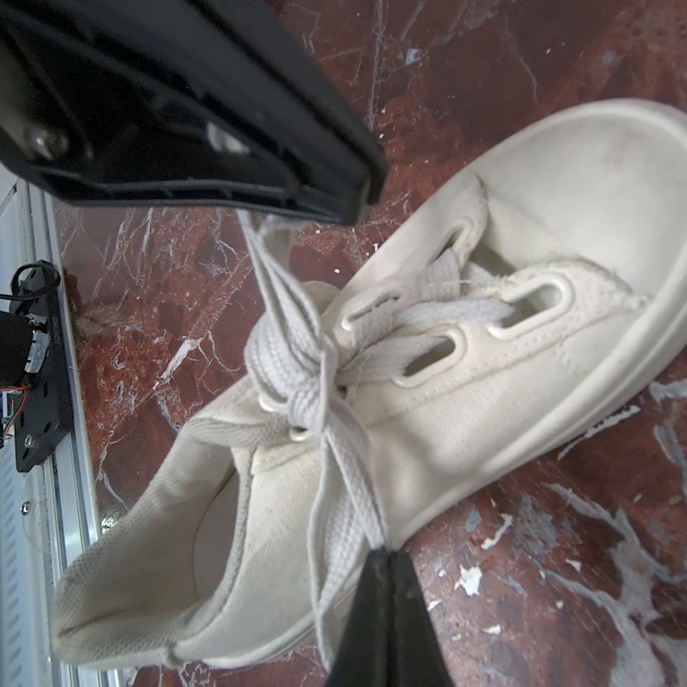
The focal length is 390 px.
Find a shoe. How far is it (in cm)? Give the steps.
Location: (543, 284)
Edge pixels: (54, 643), (663, 106)
Span in the image = √((663 - 54)² + (643 - 106)²) = 812 px
True span ≈ 23.3 cm
Distance from the camera = focal length × true span / span in the image = 390 × 23.3 / 812 = 11.2 cm
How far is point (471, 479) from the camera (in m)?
0.116
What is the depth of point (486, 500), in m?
0.152
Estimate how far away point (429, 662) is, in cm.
6.2
